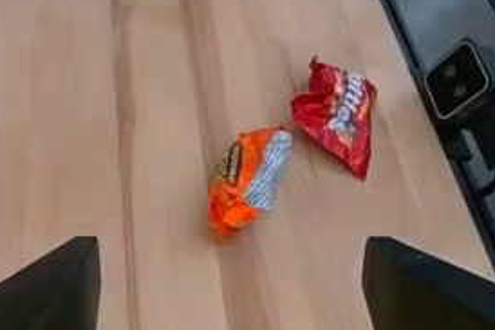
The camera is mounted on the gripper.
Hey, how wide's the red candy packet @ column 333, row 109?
about 53 millimetres

